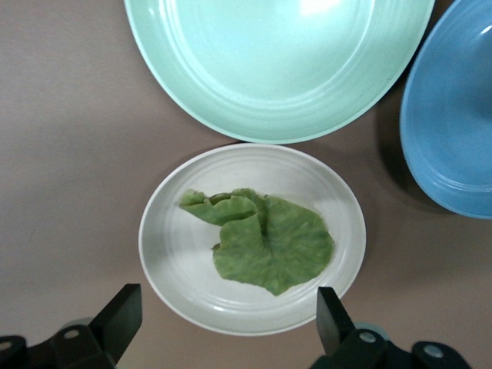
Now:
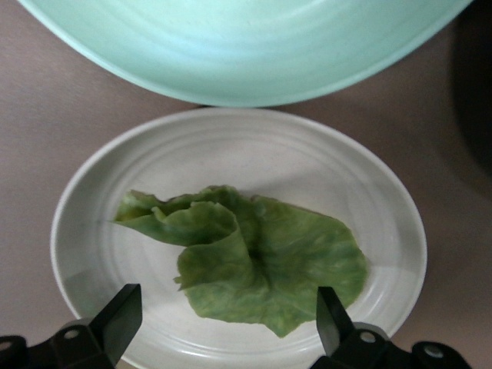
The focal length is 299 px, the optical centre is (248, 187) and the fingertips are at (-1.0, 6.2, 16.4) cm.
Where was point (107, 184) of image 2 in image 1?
[177, 184]
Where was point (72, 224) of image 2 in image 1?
[154, 208]
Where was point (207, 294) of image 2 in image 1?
[229, 261]
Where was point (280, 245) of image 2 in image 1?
[280, 227]
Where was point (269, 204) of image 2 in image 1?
[275, 200]
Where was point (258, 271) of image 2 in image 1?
[265, 244]
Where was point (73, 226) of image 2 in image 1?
[154, 209]
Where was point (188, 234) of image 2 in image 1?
[224, 216]
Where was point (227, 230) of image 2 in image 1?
[248, 214]
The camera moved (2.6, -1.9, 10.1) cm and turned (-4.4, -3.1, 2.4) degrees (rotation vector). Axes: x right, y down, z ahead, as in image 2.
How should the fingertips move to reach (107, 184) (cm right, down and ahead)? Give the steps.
In image 1: (177, 184)
Lens distortion: small
Without the rotation = (177, 184) rotated by (4.4, 3.1, -2.4) degrees = (193, 164)
Disparity in x = 193 - 107 = 86 px
Pixels from centre = 193 - 248 = -55 px
Depth = (focal length × move right - pixels from centre × move ahead) / disparity = (299 × 2.6 - (-55) × 10.1) / 86 = (777.4 - (-555.5)) / 86 = 1332.9 / 86 = 15.5 cm
Right of the camera = (x - centre x) × depth / focal length = (107 - 248) × 15.5 / 299 = -7.3 cm
Down from the camera = (y - centre y) × depth / focal length = (184 - 187) × 15.5 / 299 = -0.2 cm
Offset = (right, down, depth) - fingertips = (-7.3, -0.2, 15.5) - (-1.0, 6.2, 16.4) = (-6.3, -6.4, -0.9) cm
Between the fingers? no
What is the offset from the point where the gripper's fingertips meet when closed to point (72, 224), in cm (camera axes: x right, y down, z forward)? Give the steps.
In image 1: (154, 208)
Lens distortion: small
Without the rotation = (154, 208) rotated by (4.4, 3.1, -2.4) degrees = (172, 188)
Disparity in x = 172 - 72 = 100 px
Pixels from centre = 172 - 248 = -76 px
Depth = (focal length × move right - pixels from centre × move ahead) / disparity = (299 × 2.6 - (-76) × 10.1) / 100 = (777.4 - (-767.6)) / 100 = 1545 / 100 = 15.4 cm
Right of the camera = (x - centre x) × depth / focal length = (72 - 248) × 15.4 / 299 = -9.1 cm
Down from the camera = (y - centre y) × depth / focal length = (224 - 187) × 15.4 / 299 = 1.9 cm
Offset = (right, down, depth) - fingertips = (-9.1, 1.9, 15.4) - (-1.0, 6.2, 16.4) = (-8.1, -4.3, -1.0) cm
Between the fingers? no
